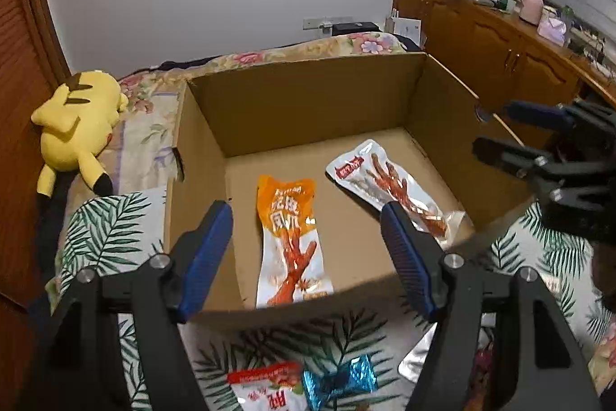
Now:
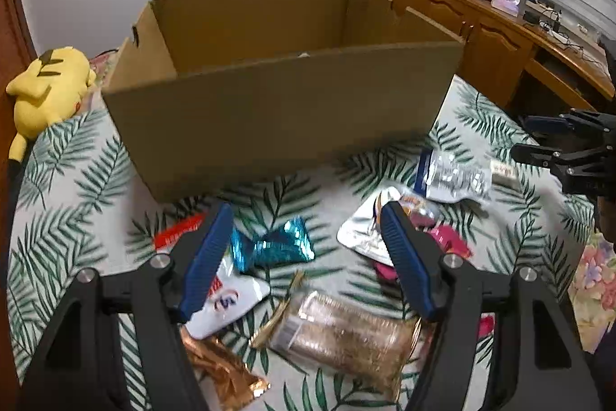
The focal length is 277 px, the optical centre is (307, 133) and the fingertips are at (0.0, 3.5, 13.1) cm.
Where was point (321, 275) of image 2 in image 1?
[380, 401]
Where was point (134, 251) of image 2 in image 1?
[205, 378]
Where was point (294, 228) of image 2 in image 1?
[361, 365]
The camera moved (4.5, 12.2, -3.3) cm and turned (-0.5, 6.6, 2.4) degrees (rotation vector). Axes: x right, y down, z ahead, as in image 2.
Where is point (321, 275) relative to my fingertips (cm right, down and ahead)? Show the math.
In image 1: (380, 401)
Lens distortion: too large to triangulate
Depth by eye ≈ 18.8 cm
Right of the camera ≈ 1.0 cm
Down from the camera ≈ 10.6 cm
From the fingertips = (right, down, depth) - fingertips = (1.0, 10.6, 18.8) - (0.0, 3.5, 13.1) = (1.0, 7.1, 5.7) cm
Between the fingers? no
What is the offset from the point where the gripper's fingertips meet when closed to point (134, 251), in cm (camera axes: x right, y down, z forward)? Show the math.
In image 1: (205, 378)
Lens distortion: too large to triangulate
Depth by eye ≈ 18.2 cm
Right of the camera ≈ -14.4 cm
Down from the camera ≈ 9.8 cm
From the fingertips = (right, down, depth) - fingertips = (-14.4, 9.8, 18.2) - (0.0, 3.5, 13.1) = (-14.4, 6.3, 5.1) cm
Between the fingers? no
